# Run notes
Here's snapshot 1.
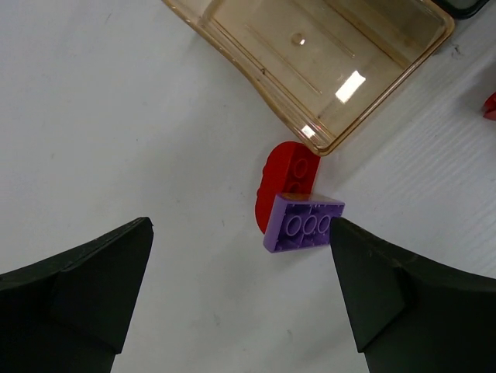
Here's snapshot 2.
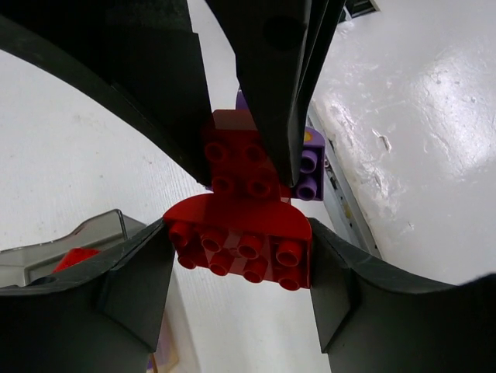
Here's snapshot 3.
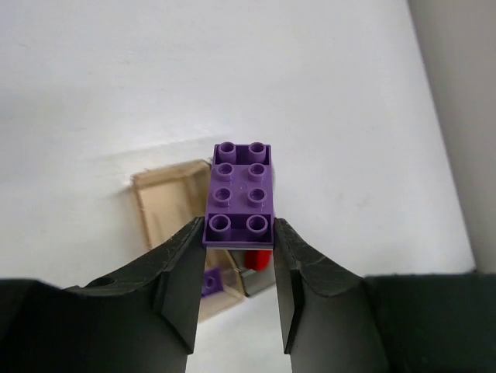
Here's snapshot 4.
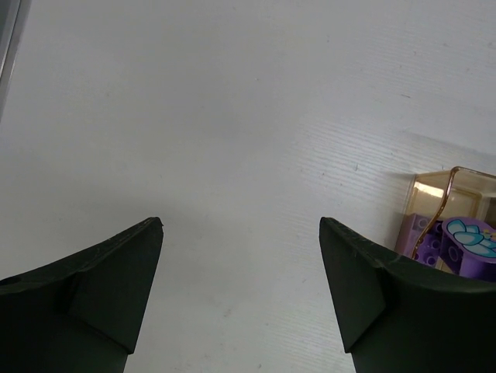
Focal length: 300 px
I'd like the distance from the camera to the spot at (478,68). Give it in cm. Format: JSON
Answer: {"estimate_cm": 30.3}
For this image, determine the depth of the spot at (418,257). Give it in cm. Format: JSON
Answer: {"estimate_cm": 28.2}
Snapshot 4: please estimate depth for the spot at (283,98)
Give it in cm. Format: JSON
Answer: {"estimate_cm": 30.7}
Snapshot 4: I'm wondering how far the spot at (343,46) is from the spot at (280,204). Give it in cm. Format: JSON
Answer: {"estimate_cm": 17.2}
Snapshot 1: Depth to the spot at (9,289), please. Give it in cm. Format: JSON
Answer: {"estimate_cm": 6.6}
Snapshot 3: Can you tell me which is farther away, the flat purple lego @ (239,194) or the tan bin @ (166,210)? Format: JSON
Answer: {"estimate": "tan bin"}
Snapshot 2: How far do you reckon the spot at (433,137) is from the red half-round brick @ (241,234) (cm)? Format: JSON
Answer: {"estimate_cm": 31.3}
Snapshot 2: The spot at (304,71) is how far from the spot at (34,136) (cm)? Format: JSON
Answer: {"estimate_cm": 41.5}
